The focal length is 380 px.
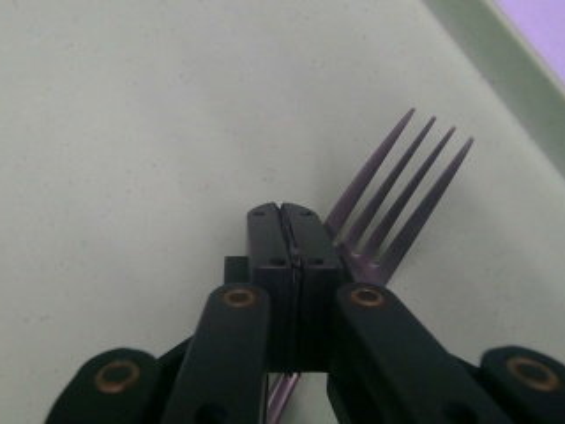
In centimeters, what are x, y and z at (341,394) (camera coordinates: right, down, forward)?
(1.1, 3.4, 7.2)

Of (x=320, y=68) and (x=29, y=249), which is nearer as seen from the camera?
(x=29, y=249)

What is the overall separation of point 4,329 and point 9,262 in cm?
2.0

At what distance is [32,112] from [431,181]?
0.13 meters

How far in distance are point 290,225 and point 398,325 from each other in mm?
34

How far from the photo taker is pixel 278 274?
3.01 inches

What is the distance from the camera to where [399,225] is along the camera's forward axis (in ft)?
0.39

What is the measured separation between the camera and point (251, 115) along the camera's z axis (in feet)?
0.41

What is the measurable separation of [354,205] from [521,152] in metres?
0.06

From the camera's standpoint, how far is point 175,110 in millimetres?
123

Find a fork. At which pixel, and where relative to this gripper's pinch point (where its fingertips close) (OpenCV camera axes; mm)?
(401, 204), offset (39, -11, 9)

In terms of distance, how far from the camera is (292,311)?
0.258ft

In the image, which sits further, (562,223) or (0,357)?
(562,223)

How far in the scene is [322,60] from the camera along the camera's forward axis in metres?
0.13

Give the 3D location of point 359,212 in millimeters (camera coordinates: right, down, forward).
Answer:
(22, 0, 112)

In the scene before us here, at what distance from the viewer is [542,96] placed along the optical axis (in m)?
0.12

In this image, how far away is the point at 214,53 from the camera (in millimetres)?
128
